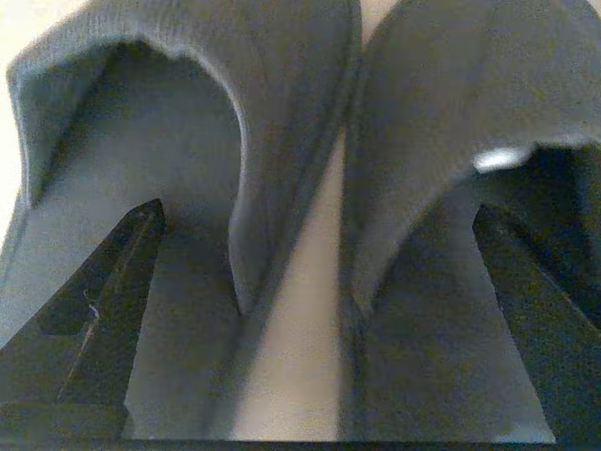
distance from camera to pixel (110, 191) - 14 centimetres
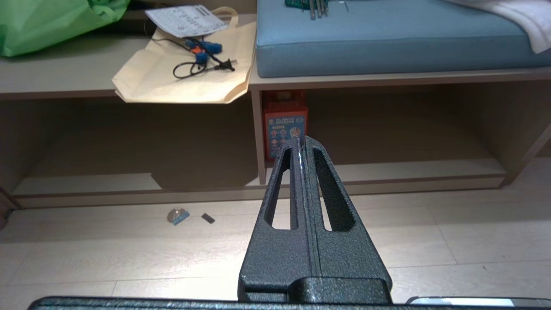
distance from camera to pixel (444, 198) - 92 centimetres
